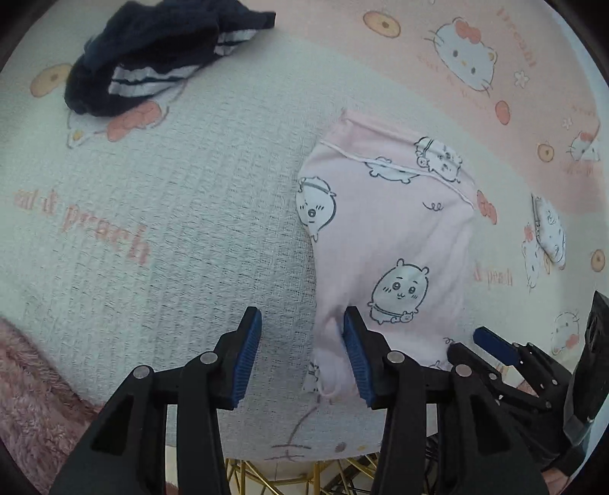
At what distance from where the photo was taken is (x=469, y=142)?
0.238 meters

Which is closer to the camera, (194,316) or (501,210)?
(194,316)

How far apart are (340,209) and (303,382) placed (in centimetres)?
11.5

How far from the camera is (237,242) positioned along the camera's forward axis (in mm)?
141

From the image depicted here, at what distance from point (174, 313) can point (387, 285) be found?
13.6 cm

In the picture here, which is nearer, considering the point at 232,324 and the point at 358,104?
the point at 232,324

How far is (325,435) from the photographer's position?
5.39 inches

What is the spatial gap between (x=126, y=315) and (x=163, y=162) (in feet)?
0.346

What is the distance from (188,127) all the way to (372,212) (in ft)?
0.479

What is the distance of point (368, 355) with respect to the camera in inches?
3.46

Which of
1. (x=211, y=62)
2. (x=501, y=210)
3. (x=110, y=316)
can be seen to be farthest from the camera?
(x=501, y=210)

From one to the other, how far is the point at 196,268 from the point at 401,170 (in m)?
0.154

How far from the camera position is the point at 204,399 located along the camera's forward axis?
0.057 meters

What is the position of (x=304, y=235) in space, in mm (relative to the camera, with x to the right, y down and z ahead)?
(1, -11, 152)

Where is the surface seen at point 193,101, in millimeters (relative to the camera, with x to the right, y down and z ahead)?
(-87, -121, 145)

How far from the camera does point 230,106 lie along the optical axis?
0.155 m

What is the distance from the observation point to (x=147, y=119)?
0.434 ft

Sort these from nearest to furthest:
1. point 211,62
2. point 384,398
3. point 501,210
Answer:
1. point 384,398
2. point 211,62
3. point 501,210

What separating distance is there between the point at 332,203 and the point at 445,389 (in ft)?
0.390

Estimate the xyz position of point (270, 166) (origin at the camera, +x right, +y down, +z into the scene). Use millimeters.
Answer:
(-22, -60, 154)

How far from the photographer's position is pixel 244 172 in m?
0.150

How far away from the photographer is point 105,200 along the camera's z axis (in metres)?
0.117

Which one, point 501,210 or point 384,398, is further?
point 501,210
